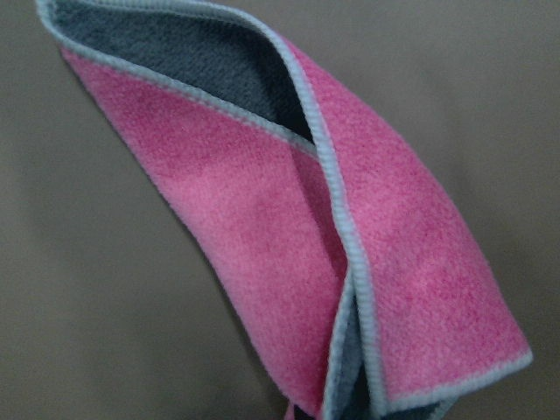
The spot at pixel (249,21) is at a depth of 0.149 meters.
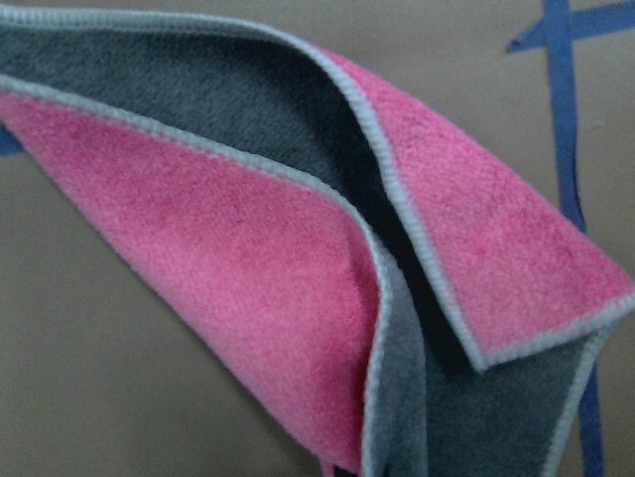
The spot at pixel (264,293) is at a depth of 0.159 meters.
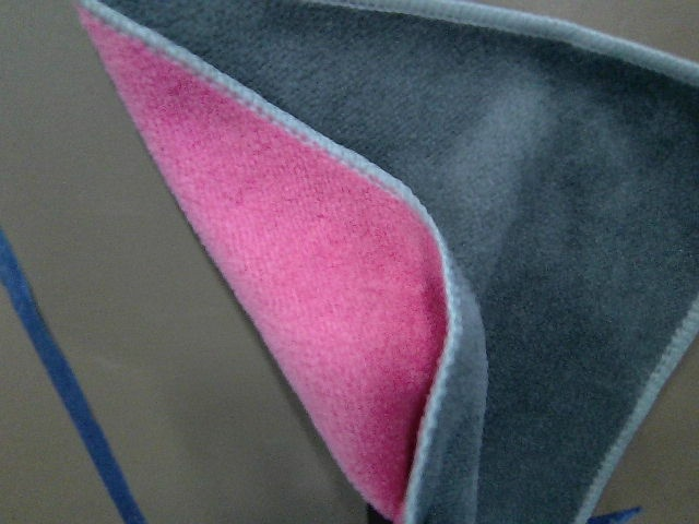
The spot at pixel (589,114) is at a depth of 0.175 meters.
